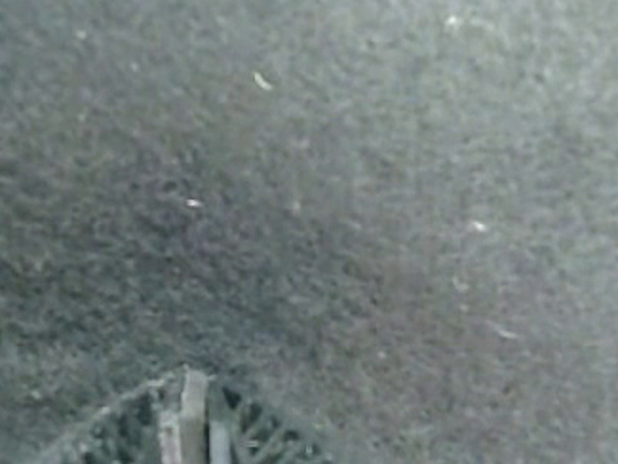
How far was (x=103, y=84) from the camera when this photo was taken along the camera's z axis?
0.415 feet

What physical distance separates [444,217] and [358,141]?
18 mm

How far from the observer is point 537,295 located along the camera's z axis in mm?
139

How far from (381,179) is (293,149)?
14mm

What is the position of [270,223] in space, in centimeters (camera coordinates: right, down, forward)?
(-0.6, -0.1, 13.3)

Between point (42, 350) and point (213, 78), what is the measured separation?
0.163 feet

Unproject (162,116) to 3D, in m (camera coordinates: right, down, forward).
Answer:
(-0.022, -0.017, 0.128)

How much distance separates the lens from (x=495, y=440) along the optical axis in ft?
0.468

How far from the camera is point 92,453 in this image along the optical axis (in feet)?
0.387

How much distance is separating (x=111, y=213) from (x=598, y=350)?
8.1 centimetres

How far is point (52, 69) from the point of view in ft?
0.411

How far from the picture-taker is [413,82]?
13.1 cm

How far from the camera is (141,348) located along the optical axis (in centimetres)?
13.4

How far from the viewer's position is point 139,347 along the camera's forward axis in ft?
0.438

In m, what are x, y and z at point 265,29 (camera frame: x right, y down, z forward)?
(-0.007, -0.030, 0.128)

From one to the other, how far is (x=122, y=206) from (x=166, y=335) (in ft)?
0.070

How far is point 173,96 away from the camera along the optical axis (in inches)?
5.03
